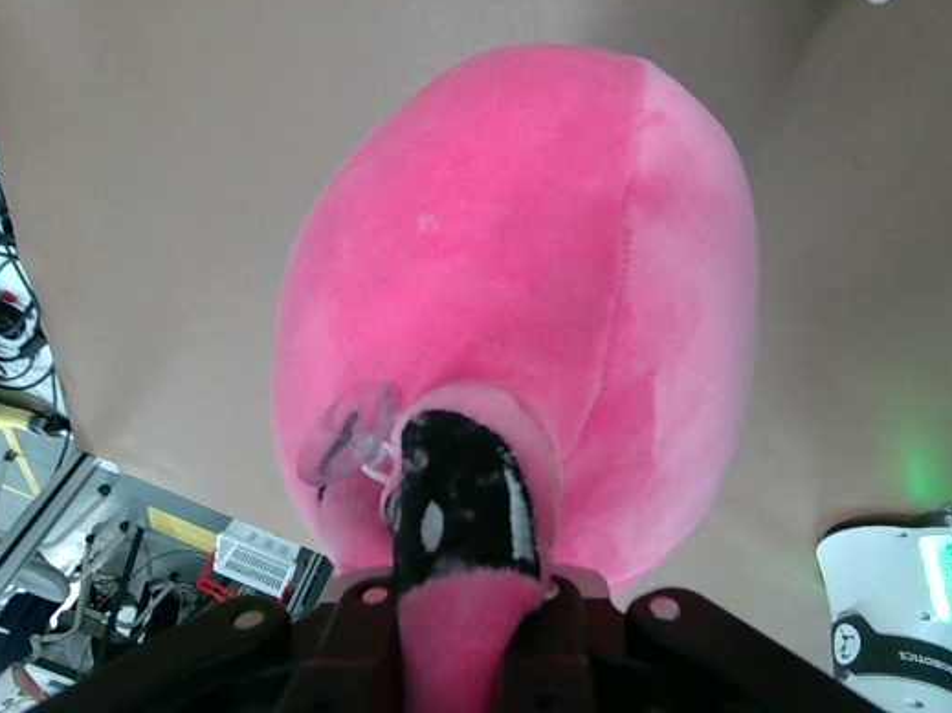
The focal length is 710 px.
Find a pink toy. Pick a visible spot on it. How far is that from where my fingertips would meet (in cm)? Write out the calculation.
Where the fingertips would meet: pixel (476, 534), depth ≈ 16.4 cm
Pink toy: pixel (521, 286), depth ≈ 13.9 cm
Forward = object depth − fingertip depth = 13.9 − 16.4 = -2.5 cm
Right of the fingertips ≈ 1.0 cm
Down from the fingertips ≈ -5.8 cm
Straight-line distance = √(forward² + right² + down²) = √((-2.5)² + 1.0² + (-5.8)²) = 6.4 cm
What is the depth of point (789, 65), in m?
0.431
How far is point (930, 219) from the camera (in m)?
0.477
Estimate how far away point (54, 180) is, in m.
0.692
